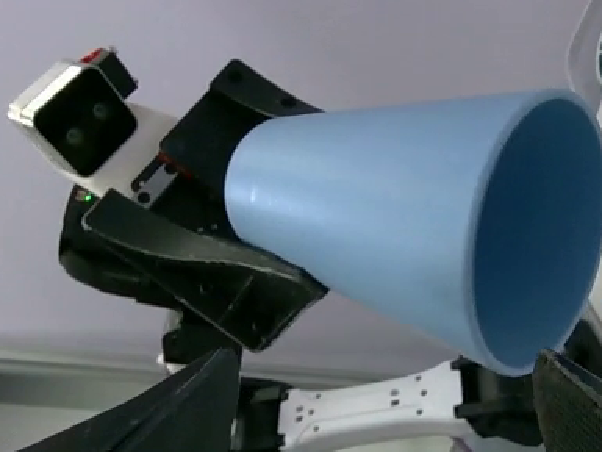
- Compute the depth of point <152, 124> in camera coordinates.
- Roughly 32.6 cm from the viewpoint.
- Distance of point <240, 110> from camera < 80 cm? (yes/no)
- yes
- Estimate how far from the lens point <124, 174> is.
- The depth is 31.4 cm.
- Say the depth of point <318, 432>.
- 55.0 cm or so.
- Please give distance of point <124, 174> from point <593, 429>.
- It's about 26.3 cm.
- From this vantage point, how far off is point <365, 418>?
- I'd estimate 54.4 cm.
